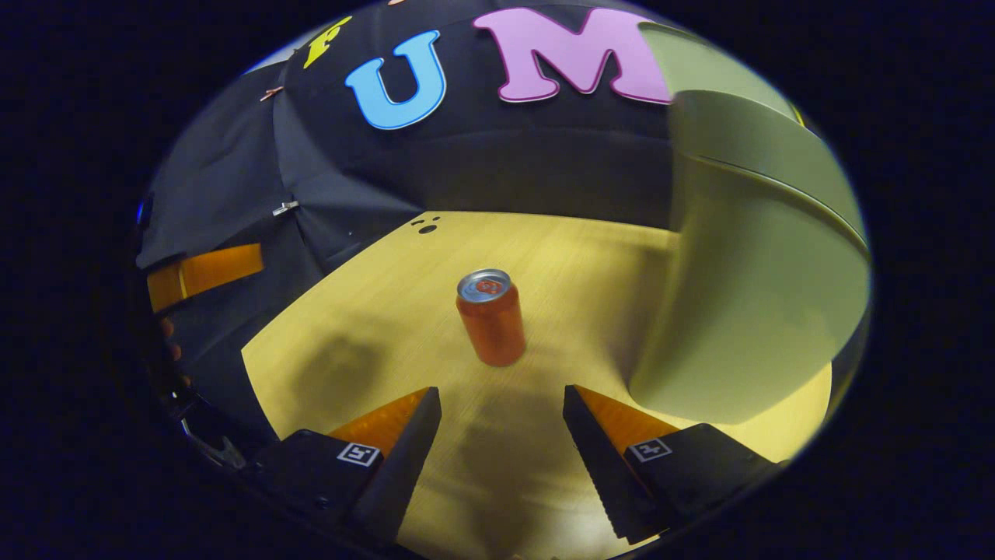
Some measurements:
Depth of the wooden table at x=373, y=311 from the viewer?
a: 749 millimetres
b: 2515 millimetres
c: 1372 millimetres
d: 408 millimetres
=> d
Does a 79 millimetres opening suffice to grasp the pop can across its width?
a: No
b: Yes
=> b
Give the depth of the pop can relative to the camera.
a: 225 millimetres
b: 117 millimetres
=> a
